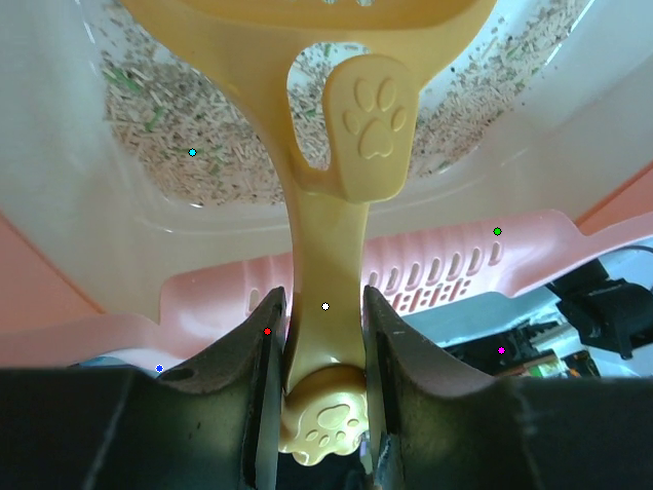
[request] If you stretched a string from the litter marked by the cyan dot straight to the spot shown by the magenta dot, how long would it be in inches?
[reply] 152.5 inches
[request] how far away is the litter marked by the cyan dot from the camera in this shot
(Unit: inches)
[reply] 8.3 inches
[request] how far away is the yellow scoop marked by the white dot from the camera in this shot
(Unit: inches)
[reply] 4.7 inches
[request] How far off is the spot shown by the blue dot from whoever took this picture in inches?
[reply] 6.4 inches
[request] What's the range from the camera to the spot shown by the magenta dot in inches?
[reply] 140.7 inches
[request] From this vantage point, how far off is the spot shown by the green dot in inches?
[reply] 8.6 inches
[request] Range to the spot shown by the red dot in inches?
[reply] 4.0 inches
